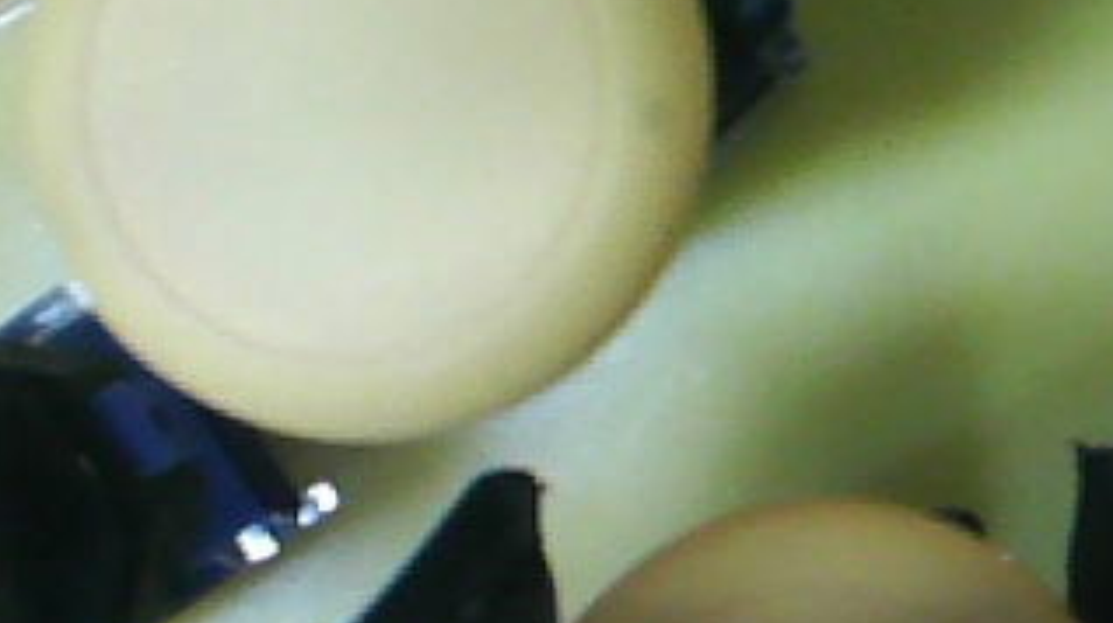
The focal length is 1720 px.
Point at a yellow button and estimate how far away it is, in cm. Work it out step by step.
Pixel: (372, 47)
Opposite edges: (33, 99), (708, 99)
Size in the image = 708 - 33 = 675 px
Actual size ≈ 3.8 cm
Depth = focal length × actual size / size in the image = 1720 × 3.8 / 675 = 9.7 cm
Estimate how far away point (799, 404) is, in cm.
17.0
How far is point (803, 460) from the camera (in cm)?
17.0
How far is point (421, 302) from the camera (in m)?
0.095
